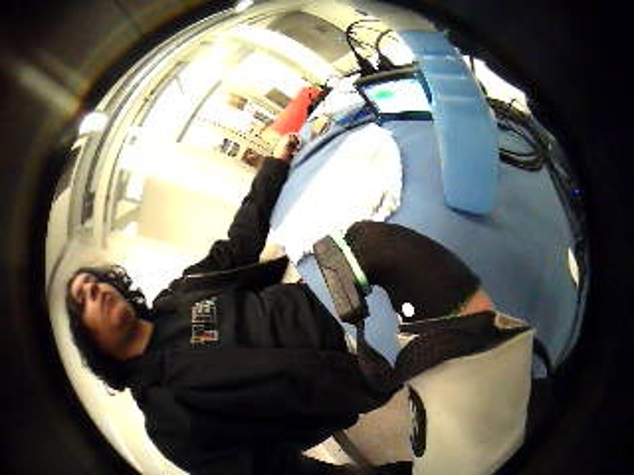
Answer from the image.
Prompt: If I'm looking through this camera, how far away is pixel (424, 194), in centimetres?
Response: It's about 14.6cm away.

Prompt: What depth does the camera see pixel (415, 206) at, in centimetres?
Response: Roughly 15.4cm.

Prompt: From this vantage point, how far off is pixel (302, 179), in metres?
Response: Its depth is about 0.363m.

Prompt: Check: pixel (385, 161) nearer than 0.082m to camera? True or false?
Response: False

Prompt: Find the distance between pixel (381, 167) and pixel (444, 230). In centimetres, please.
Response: About 13.2cm, straight-line.

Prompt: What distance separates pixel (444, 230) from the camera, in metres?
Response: The depth is 0.126m.

